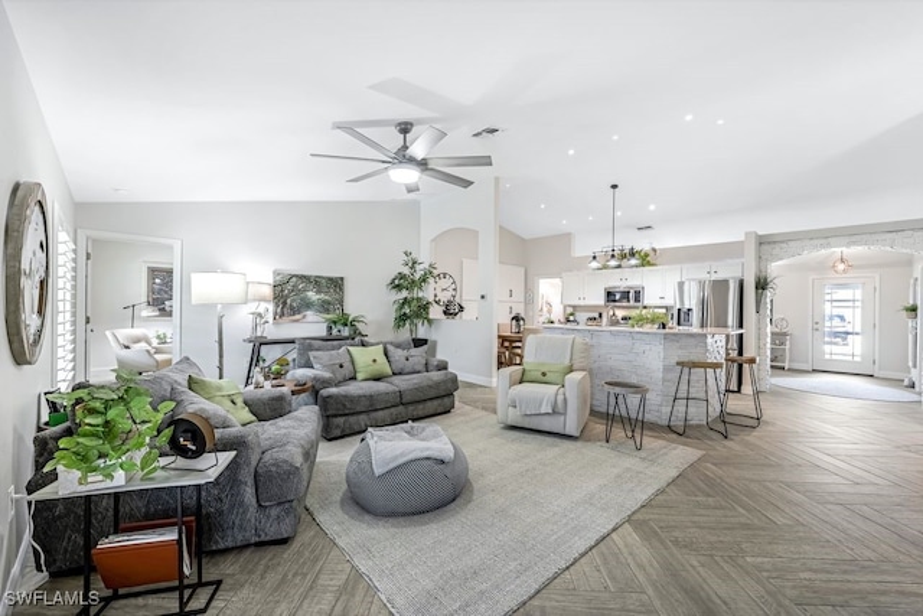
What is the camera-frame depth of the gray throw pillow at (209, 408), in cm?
231.4
